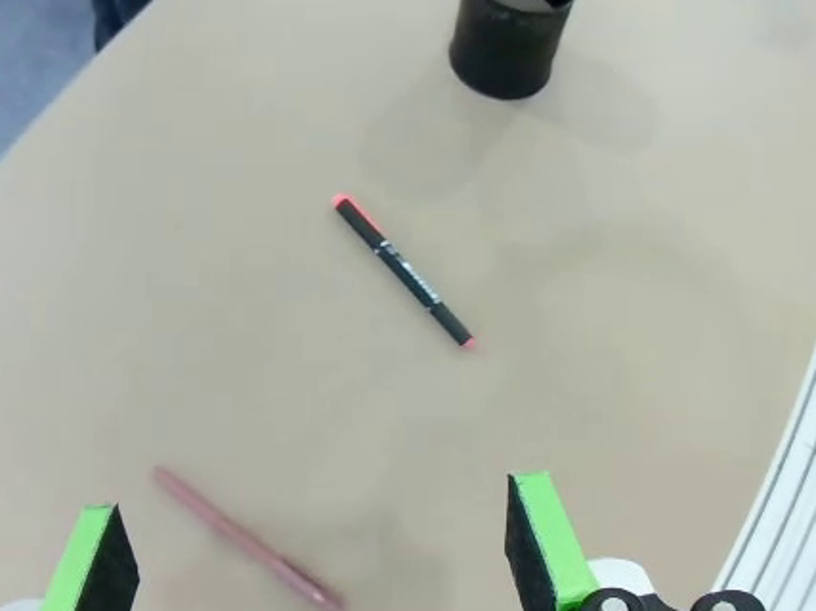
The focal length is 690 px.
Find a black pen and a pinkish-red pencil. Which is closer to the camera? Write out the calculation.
Black pen: pixel (341, 201), depth ≈ 47.0 cm
Pinkish-red pencil: pixel (281, 568), depth ≈ 40.1 cm
Depths: 40.1 < 47.0
Closer to the camera: pinkish-red pencil
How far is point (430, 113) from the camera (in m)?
0.498
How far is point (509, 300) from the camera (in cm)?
44.9
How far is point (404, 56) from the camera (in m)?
0.515
